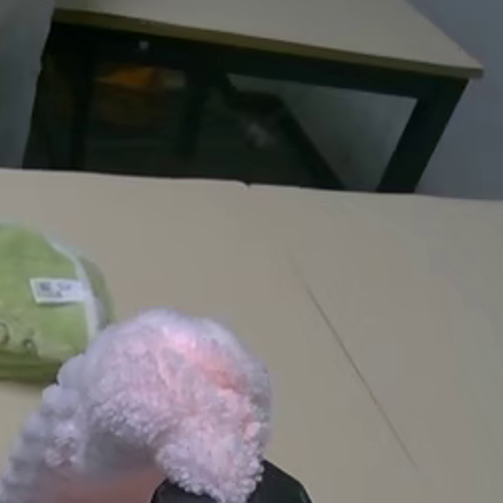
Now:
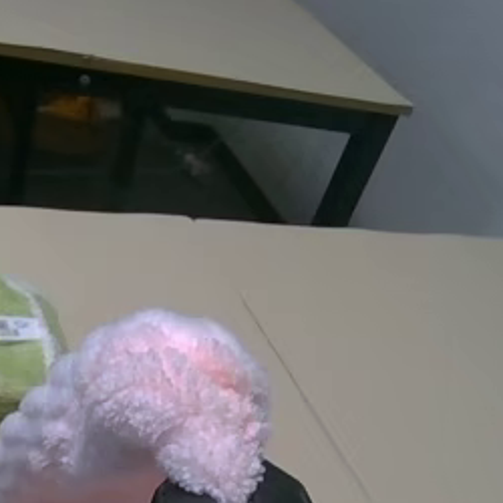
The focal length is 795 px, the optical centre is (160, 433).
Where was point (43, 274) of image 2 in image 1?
[91, 239]
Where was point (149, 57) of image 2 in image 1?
[209, 21]
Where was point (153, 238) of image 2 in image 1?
[205, 204]
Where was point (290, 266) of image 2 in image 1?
[346, 234]
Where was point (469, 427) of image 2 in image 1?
out of view
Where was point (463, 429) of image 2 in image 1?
out of view
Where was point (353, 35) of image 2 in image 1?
out of view
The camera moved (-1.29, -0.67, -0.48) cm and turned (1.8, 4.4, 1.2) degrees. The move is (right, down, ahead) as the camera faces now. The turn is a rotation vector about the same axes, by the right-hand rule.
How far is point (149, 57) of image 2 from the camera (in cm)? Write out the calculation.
Same point in image 1: (209, 21)
Lens distortion: too large to triangulate
Depth by eye ≈ 114.0 cm
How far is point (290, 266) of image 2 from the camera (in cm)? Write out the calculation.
Same point in image 1: (346, 234)
Lens distortion: small
Without the rotation = (346, 234) rotated by (-1.8, -4.4, -1.2) degrees = (278, 260)
Parallax in x = 278 − 290 = -12 px
Pixels from centre = 278 − 160 = 118 px
Depth = (focal length × move right − pixels from centre × move ahead) / parallax = (795 × (-1.29) − 118 × (-0.48)) / (-12) = (-1025.55 − (-56.64)) / (-12) = -968.91 / (-12) = 80.7 cm
